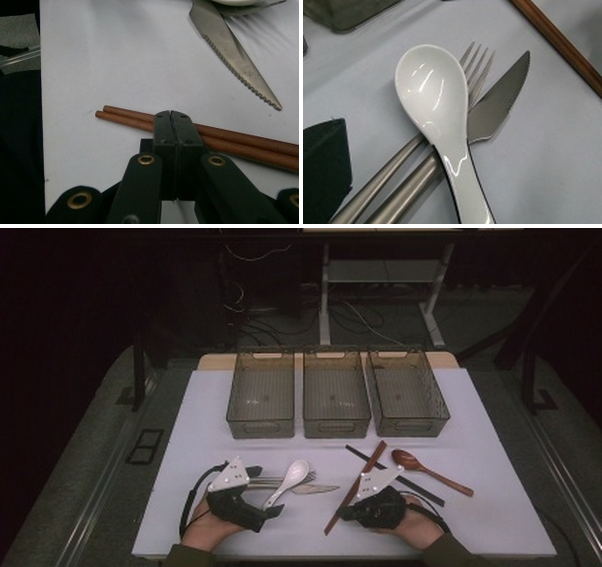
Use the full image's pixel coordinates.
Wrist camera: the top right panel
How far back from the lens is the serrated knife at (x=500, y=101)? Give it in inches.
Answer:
approximately 7.3 in
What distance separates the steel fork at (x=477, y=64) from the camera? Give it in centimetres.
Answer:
approximately 21.1 cm
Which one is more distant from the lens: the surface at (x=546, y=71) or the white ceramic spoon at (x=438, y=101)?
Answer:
the surface at (x=546, y=71)
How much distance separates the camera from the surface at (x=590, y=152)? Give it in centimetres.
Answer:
approximately 16.6 cm
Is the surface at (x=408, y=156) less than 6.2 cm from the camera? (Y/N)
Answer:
N
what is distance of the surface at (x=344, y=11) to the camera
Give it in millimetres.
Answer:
approximately 212 mm
